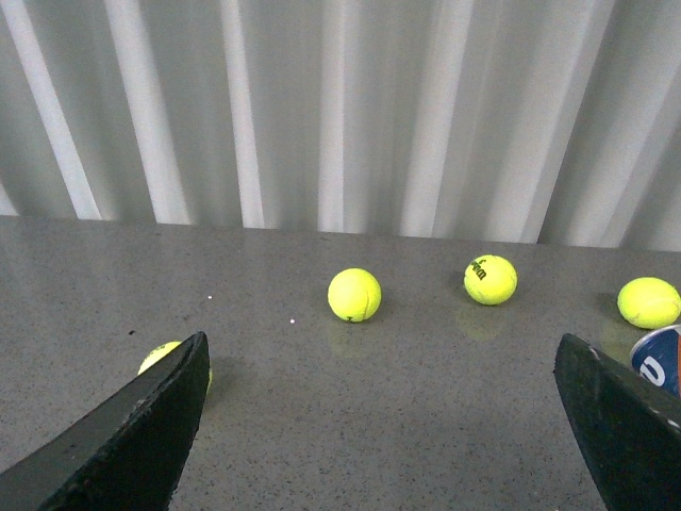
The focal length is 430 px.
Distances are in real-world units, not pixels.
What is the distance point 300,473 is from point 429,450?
12.0 cm

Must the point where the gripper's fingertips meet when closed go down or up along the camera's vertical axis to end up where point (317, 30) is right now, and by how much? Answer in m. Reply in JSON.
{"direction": "up", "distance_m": 0.345}

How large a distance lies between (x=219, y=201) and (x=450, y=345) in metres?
0.472

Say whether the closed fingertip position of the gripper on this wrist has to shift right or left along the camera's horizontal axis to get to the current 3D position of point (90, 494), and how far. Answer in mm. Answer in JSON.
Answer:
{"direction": "left", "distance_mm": 45}

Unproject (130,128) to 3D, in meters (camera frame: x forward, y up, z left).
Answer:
(0.681, 0.215, 0.338)

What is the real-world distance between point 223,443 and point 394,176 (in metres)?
0.490

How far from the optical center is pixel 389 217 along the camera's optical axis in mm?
753

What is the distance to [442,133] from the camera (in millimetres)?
654

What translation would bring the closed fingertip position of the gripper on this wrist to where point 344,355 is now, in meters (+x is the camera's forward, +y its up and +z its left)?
(0.391, -0.087, 0.004)

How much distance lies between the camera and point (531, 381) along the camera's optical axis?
47.2 centimetres

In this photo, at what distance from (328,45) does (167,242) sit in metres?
0.399

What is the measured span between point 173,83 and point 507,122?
51.6 cm

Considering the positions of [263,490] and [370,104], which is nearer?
[263,490]

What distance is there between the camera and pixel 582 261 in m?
0.718

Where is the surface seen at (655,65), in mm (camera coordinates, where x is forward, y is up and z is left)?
(590, 275, -443)

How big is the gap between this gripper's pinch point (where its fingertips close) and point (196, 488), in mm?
325

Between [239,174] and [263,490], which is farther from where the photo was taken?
[239,174]

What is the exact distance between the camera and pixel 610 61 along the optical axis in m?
0.615

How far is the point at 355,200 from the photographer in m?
0.720

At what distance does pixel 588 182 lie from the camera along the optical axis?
2.308 ft

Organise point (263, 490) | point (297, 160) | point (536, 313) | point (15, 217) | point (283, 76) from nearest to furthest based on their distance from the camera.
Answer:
point (263, 490) < point (536, 313) < point (283, 76) < point (297, 160) < point (15, 217)

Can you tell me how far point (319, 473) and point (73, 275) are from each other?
468 millimetres

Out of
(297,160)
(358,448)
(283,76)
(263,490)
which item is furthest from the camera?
(297,160)

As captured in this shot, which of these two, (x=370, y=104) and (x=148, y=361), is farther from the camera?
(x=370, y=104)

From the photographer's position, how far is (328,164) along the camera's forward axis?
2.262 feet

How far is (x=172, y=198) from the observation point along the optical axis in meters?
0.732

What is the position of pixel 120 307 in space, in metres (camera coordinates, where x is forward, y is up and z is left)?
(0.549, -0.059, 0.285)
